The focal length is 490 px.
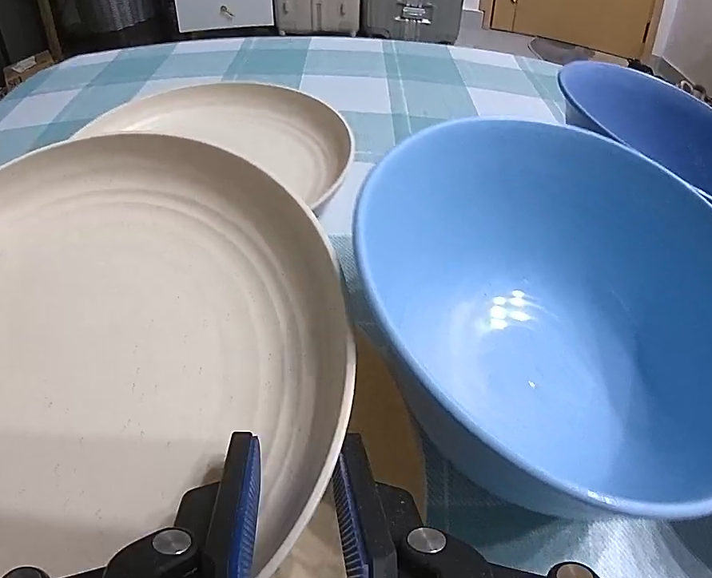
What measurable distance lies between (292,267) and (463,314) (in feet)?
0.325

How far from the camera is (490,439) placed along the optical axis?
4.05 inches

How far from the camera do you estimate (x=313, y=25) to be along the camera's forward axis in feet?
5.629

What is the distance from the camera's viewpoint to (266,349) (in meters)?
0.151

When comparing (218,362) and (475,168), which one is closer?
(218,362)

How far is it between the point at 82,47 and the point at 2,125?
175.6 centimetres

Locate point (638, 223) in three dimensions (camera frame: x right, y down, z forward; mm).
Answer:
(141, -34, 212)

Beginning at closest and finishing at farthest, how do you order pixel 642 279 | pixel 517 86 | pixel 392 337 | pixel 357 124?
pixel 392 337 < pixel 642 279 < pixel 357 124 < pixel 517 86

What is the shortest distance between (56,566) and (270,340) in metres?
0.097

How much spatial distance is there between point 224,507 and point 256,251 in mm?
104

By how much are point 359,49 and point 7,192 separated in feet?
1.411

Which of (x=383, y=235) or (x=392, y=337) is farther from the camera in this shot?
(x=383, y=235)

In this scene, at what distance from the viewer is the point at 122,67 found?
47.5 centimetres

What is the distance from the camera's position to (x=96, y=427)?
0.133m

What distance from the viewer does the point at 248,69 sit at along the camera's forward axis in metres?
0.456

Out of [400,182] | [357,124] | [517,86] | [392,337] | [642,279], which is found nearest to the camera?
[392,337]

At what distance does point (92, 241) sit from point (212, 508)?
0.133 m

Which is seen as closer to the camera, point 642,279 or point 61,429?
point 61,429

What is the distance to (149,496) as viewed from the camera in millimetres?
120

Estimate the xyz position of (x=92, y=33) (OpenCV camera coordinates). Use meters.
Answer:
(-1.058, -1.112, 1.630)

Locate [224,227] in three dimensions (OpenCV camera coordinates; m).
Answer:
(-0.048, -0.023, 0.176)

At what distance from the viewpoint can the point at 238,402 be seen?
0.141 meters

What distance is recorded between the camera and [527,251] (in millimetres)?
234
